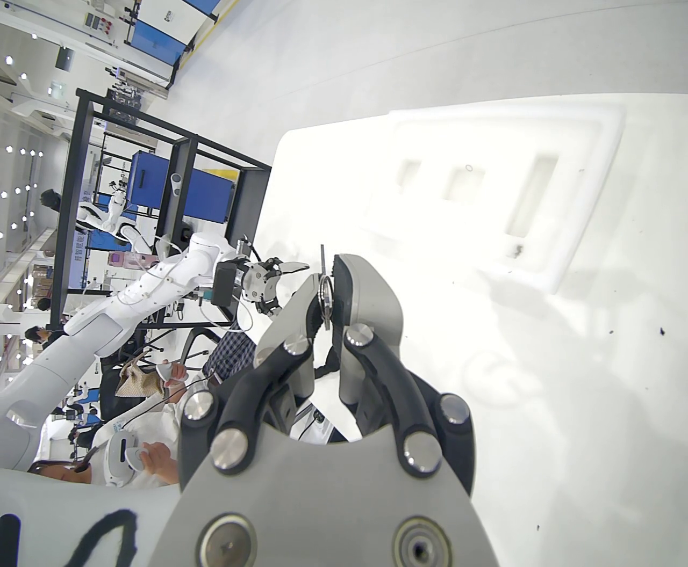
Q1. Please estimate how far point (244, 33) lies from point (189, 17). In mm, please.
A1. Approximately 1869 mm.

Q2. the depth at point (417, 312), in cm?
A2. Approximately 40.0 cm.

